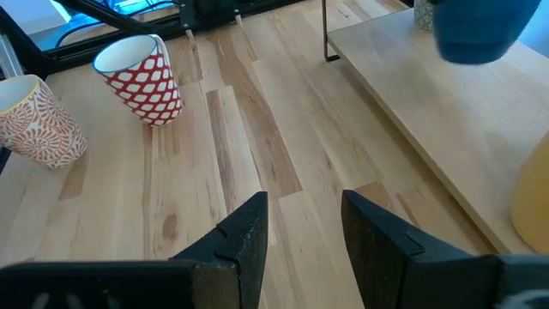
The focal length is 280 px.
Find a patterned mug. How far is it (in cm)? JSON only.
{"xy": [151, 85], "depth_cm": 36.0}
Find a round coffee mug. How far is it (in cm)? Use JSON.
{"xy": [40, 133], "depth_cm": 34.5}
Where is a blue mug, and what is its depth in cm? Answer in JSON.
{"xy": [479, 26], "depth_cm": 23.7}
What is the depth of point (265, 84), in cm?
44.1
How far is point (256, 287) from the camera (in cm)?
8.0
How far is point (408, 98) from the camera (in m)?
0.312
